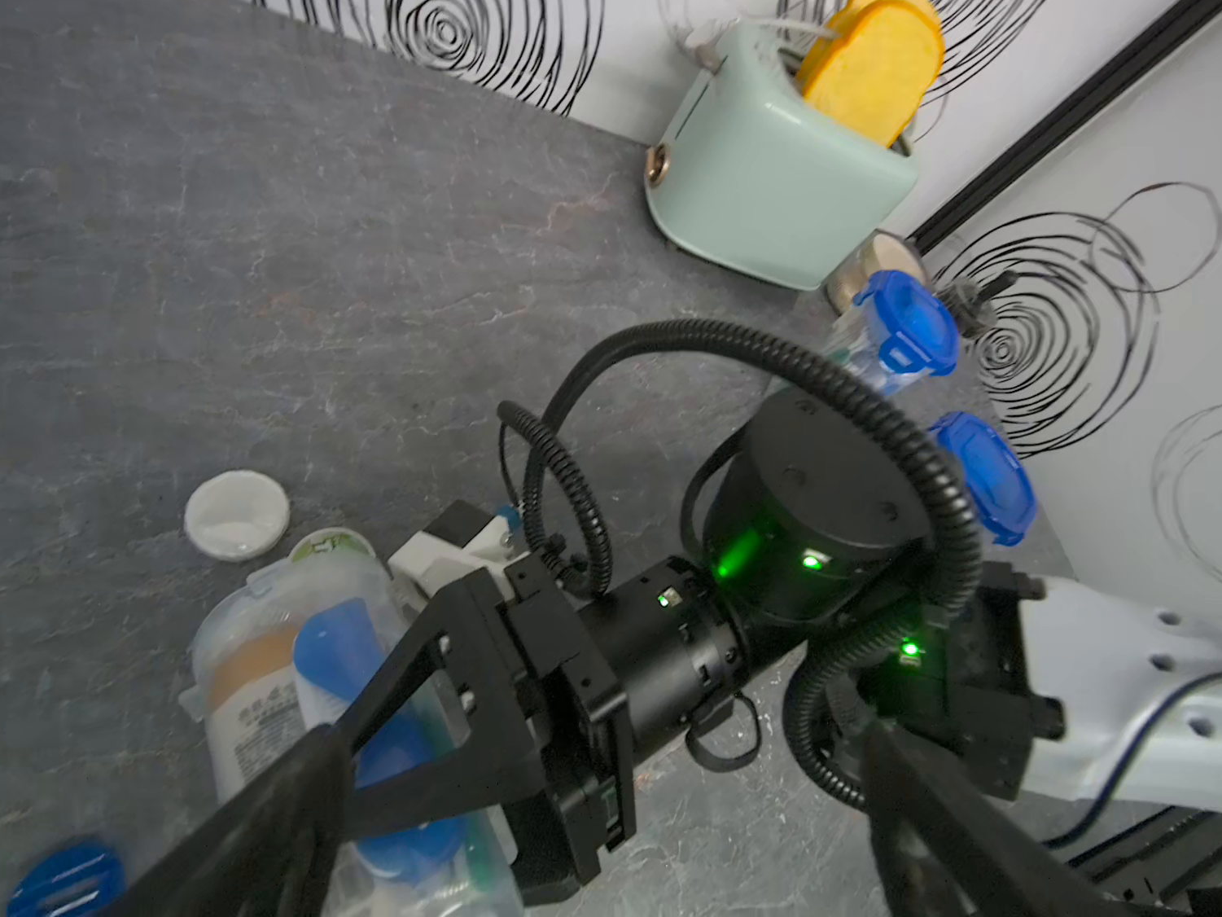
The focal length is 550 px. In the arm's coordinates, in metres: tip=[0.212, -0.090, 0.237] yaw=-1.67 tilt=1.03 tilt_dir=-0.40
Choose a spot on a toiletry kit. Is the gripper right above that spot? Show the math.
Toiletry kit: at (251, 701)
Where the gripper would land: (485, 745)
Offset right in the picture ≈ -0.064 m
Offset up in the picture ≈ 0.013 m
Picture right, in the arm's axes = (cos(yaw), sin(yaw)) = (cos(-1.67), sin(-1.67)) = (-0.099, -0.995)
Picture up, in the arm's axes = (-sin(yaw), cos(yaw)) = (0.995, -0.099)
Move = offset right · picture right + offset up · picture up = -0.064 · (-0.099, -0.995) + 0.013 · (0.995, -0.099) = (0.019, 0.062) m
Goal = tip + move = (0.212, -0.090) + (0.019, 0.062) = (0.231, -0.028) m
Length of the move = √(0.019² + 0.062²) = 0.065 m
Lined up (within 0.02 m)? 0.065 ≥ 0.02, so no
